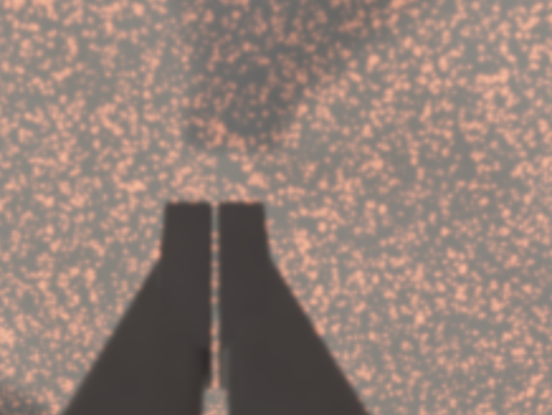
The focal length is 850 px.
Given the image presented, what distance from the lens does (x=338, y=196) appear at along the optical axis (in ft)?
0.551

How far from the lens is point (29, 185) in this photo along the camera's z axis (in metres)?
0.165

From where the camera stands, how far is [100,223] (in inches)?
6.65

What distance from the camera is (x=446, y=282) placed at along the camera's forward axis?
177 millimetres

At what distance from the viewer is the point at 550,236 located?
0.569 feet

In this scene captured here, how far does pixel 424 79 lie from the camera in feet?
0.519
